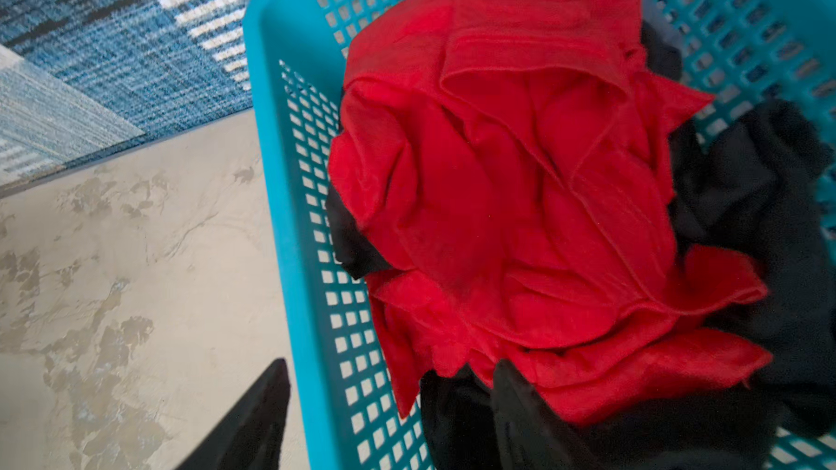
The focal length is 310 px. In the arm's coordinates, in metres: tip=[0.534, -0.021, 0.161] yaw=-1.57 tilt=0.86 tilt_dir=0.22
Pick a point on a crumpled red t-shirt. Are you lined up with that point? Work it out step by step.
Crumpled red t-shirt: at (506, 196)
Going straight down, the gripper lands at: (430, 359)
Offset right in the image ≈ 0.048 m
Offset up in the image ≈ 0.072 m
Image right, in the arm's axes = (cos(yaw), sin(yaw)) = (cos(-1.57), sin(-1.57)) = (0.001, -1.000)
Image up, in the arm's axes = (-sin(yaw), cos(yaw)) = (1.000, 0.001)
Move = offset right × image right + offset up × image up = 0.048 × (0.001, -1.000) + 0.072 × (1.000, 0.001) = (0.072, -0.048) m
New position = tip + move = (0.534, -0.021) + (0.072, -0.048) = (0.606, -0.069) m
Length of the move = √(0.072² + (-0.048)²) = 0.087 m
Lined up (within 0.02 m)? 0.087 ≥ 0.02, so no
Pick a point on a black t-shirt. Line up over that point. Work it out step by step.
Black t-shirt: at (761, 201)
Going straight down, the gripper lands at: (430, 359)
Offset right in the image ≈ 0.152 m
Offset up in the image ≈ 0.062 m
Image right, in the arm's axes = (cos(yaw), sin(yaw)) = (cos(-1.57), sin(-1.57)) = (0.001, -1.000)
Image up, in the arm's axes = (-sin(yaw), cos(yaw)) = (1.000, 0.001)
Move = offset right × image right + offset up × image up = 0.152 × (0.001, -1.000) + 0.062 × (1.000, 0.001) = (0.062, -0.152) m
New position = tip + move = (0.534, -0.021) + (0.062, -0.152) = (0.596, -0.173) m
Length of the move = √(0.062² + (-0.152)²) = 0.164 m
Lined up before the move (within 0.02 m)? 0.164 ≥ 0.02, so no
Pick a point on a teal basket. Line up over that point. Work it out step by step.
Teal basket: at (288, 173)
Going straight down, the gripper lands at: (430, 359)
Offset right in the image ≈ -0.062 m
Offset up in the image ≈ 0.090 m
Image right, in the arm's axes = (cos(yaw), sin(yaw)) = (cos(-1.57), sin(-1.57)) = (0.001, -1.000)
Image up, in the arm's axes = (-sin(yaw), cos(yaw)) = (1.000, 0.001)
Move = offset right × image right + offset up × image up = -0.062 × (0.001, -1.000) + 0.090 × (1.000, 0.001) = (0.090, 0.062) m
New position = tip + move = (0.534, -0.021) + (0.090, 0.062) = (0.624, 0.041) m
Length of the move = √(0.090² + 0.062²) = 0.109 m
Lined up before the move (within 0.02 m)? 0.109 ≥ 0.02, so no
